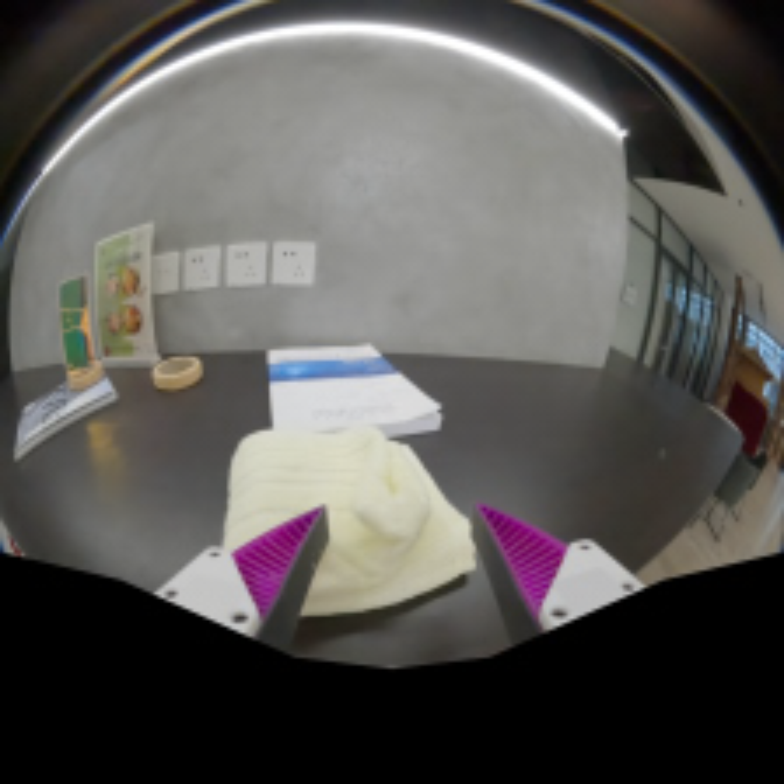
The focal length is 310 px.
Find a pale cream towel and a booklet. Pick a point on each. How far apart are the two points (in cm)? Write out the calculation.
Pale cream towel: at (393, 533), depth ≈ 17.9 cm
Booklet: at (323, 390), depth ≈ 43.3 cm
Gap in the image plane ≈ 13.5 cm
Depth gap = 43.3 - 17.9 = 25.4 cm
Distance = √(gap in the image plane² + depth gap²) = √(13.5² + 25.4²) = 28.8 cm
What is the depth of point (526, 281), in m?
0.675
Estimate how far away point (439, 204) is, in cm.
56.2
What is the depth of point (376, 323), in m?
0.646
